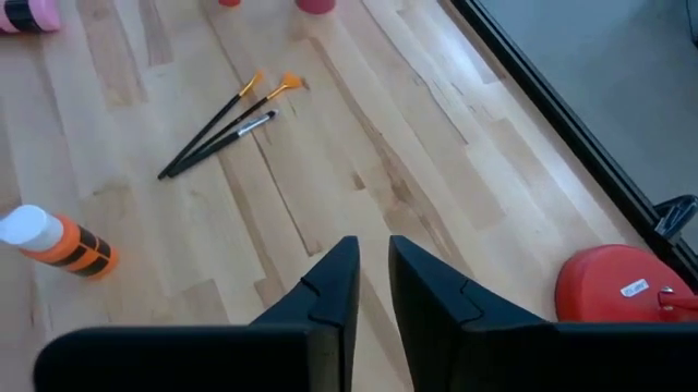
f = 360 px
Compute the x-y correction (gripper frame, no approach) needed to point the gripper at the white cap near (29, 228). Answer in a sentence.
Move the gripper 21.7 cm to the left and 4.6 cm down.

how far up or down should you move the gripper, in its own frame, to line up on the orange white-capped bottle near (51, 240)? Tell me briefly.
Move 5.8 cm down.

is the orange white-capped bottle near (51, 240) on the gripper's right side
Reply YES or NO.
NO

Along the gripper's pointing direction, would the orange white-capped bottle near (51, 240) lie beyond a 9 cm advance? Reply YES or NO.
YES

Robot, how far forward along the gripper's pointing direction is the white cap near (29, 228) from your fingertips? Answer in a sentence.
Depth-wise, along the approach, the white cap near (29, 228) lies in front of the fingers by 10.9 cm.

